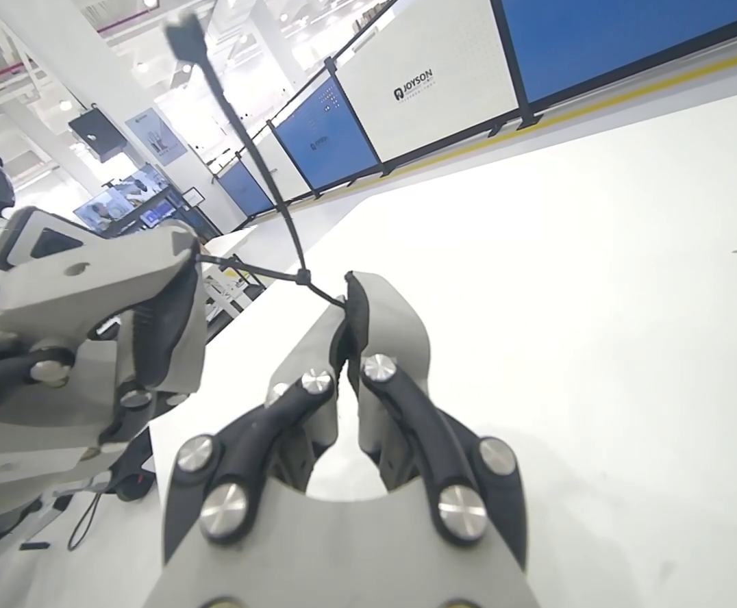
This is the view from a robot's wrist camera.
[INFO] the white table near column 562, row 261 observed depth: 9.9 inches
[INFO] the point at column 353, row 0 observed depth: 206.0 inches
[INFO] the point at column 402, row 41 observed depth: 86.4 inches
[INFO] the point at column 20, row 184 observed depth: 170.0 inches
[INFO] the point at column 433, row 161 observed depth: 100.9 inches
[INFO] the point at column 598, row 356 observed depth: 7.3 inches
